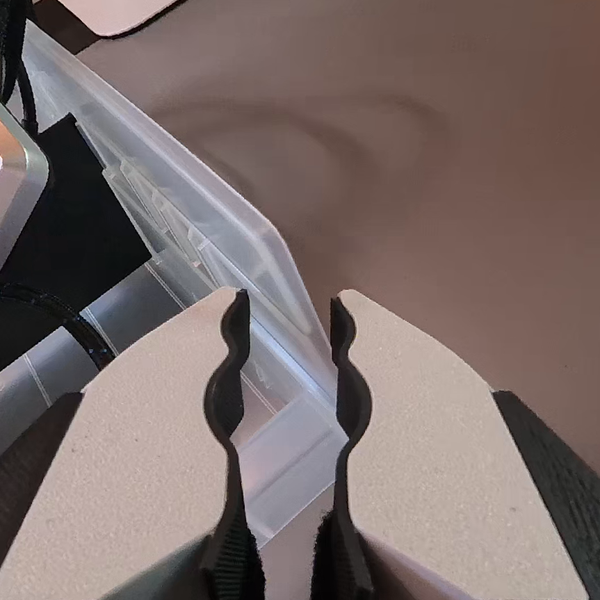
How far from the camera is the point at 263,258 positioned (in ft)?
0.396

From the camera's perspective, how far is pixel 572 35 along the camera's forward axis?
0.276m

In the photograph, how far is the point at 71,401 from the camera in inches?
3.56

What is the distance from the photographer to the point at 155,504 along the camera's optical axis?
72 mm

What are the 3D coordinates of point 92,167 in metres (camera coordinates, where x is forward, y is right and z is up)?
(0.220, -0.081, 0.050)

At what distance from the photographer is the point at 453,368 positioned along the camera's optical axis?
9.9 centimetres

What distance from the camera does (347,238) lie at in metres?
0.242

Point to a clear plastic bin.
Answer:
(203, 205)

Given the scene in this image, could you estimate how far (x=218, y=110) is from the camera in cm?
32.7

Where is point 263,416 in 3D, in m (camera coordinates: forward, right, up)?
(0.199, -0.013, -0.043)

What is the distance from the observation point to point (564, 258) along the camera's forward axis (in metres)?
0.207
